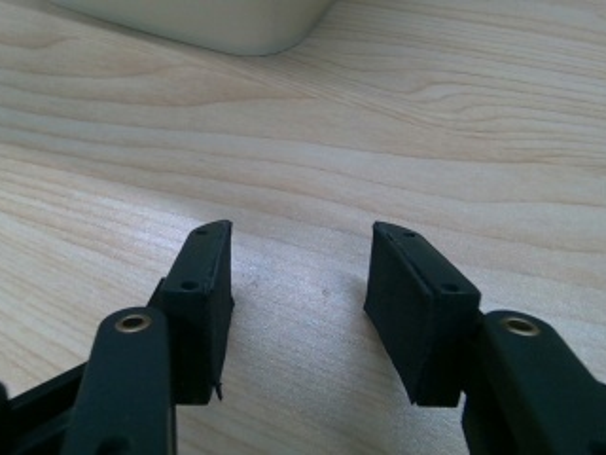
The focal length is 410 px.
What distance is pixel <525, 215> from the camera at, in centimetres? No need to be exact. 13 centimetres
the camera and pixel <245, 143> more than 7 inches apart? nope
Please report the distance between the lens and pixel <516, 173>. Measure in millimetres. 140 millimetres
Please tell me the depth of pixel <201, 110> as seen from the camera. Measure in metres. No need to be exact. 0.15 metres
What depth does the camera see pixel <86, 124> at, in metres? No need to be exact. 0.14 metres
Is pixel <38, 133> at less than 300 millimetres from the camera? yep
